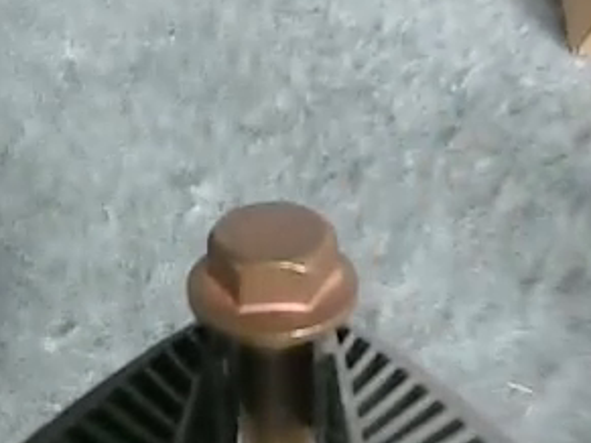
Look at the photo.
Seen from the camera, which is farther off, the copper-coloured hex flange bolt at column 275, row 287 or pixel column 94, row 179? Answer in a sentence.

Of the copper-coloured hex flange bolt at column 275, row 287 and pixel column 94, row 179, the more remote from the camera is pixel column 94, row 179.

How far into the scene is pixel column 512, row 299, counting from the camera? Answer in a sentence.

The estimated depth of pixel column 512, row 299 from the camera is 29.2 centimeters.

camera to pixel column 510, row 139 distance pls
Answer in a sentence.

Along the camera's viewing axis, pixel column 510, row 139 is 31.1 centimeters out.

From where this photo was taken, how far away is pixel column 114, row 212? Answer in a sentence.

Measured from the camera, pixel column 114, row 212 is 29.7 centimeters away.

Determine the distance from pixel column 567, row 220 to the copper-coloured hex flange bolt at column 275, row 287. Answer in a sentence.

As the crow flies, pixel column 567, row 220 to the copper-coloured hex flange bolt at column 275, row 287 is 20.5 centimeters.

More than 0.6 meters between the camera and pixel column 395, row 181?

No.

